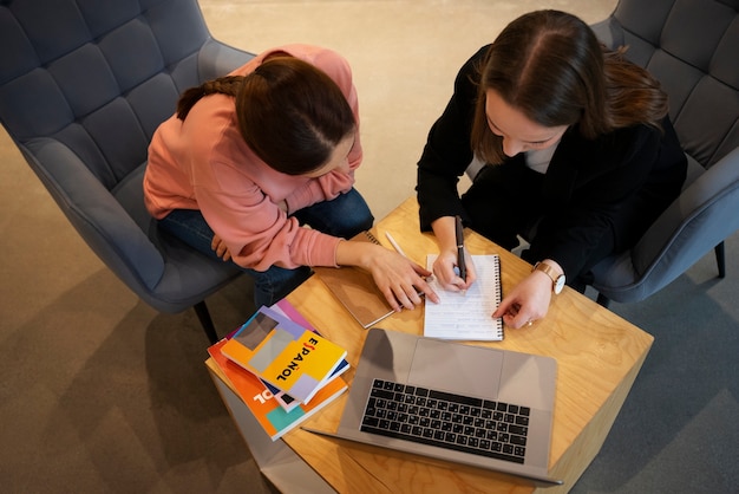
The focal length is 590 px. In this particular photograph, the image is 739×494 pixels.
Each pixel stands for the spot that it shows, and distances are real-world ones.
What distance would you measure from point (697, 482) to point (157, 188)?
1519mm

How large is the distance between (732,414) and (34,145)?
1904 mm

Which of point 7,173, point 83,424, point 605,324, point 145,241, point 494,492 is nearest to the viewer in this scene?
point 494,492

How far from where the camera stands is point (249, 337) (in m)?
1.16

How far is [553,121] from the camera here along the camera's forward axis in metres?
1.03

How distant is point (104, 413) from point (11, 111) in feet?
2.85

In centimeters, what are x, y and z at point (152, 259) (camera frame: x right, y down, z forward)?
(-50, 3, 137)

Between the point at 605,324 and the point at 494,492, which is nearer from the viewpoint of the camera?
the point at 494,492

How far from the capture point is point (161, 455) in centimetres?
162

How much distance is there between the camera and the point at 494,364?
3.56ft

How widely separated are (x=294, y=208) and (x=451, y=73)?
141 centimetres

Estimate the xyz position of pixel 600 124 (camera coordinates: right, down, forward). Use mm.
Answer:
(438, -232, 1115)

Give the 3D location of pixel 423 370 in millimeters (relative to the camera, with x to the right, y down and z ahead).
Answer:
(100, 229, 1092)

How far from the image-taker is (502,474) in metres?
0.96

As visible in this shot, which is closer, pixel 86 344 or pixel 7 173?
pixel 86 344

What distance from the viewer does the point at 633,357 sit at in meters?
1.09

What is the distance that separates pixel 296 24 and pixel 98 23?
1599 mm

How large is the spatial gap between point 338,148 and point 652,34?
3.24 feet

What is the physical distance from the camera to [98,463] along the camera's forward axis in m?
1.62

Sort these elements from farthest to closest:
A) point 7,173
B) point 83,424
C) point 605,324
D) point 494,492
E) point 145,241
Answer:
1. point 7,173
2. point 83,424
3. point 145,241
4. point 605,324
5. point 494,492

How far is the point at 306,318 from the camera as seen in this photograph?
1.21 meters

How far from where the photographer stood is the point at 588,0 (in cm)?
288

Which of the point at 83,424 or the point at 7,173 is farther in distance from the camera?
the point at 7,173
